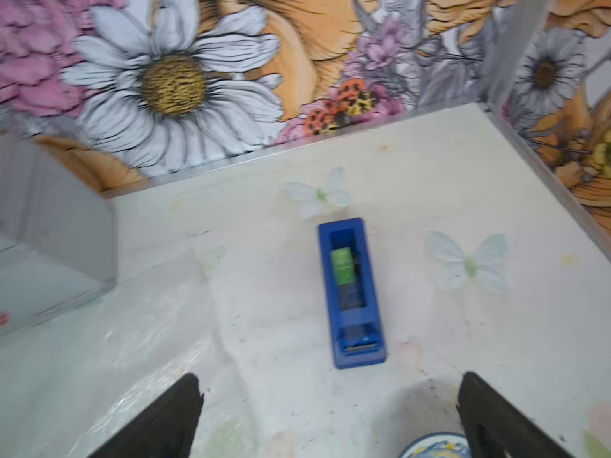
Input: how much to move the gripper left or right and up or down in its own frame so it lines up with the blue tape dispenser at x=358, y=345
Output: 28 millimeters right; 132 millimeters down
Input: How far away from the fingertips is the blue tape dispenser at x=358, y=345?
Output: 189 millimeters
